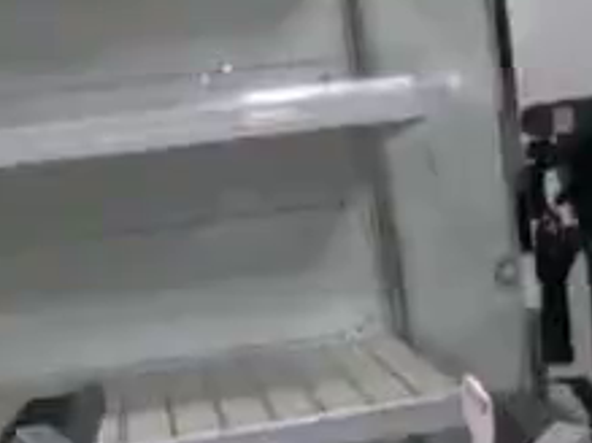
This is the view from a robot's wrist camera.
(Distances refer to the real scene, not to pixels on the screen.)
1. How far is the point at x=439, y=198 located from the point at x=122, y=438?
47.9 cm
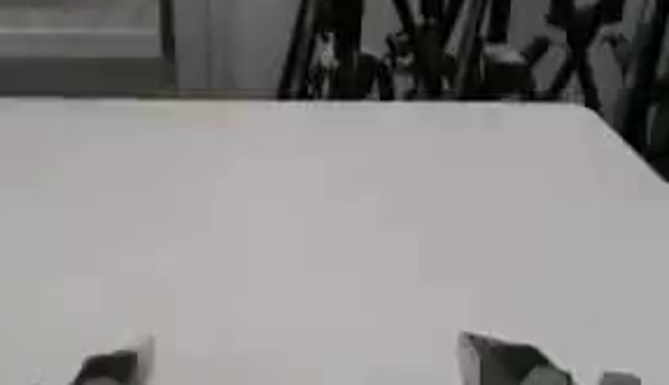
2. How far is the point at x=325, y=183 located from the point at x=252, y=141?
8.8 cm
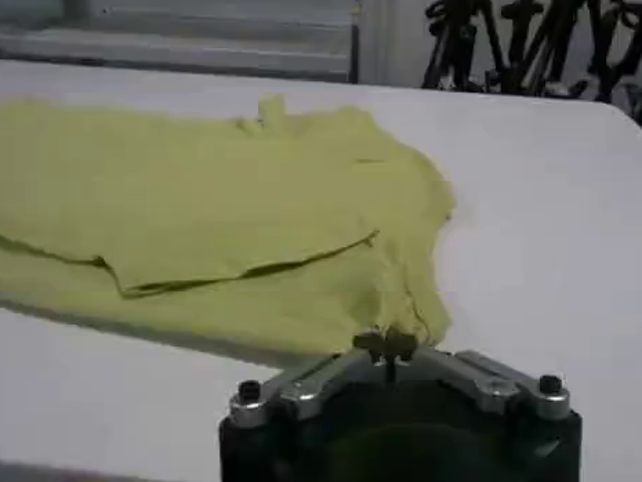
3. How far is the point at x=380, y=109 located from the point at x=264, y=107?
14.2 cm
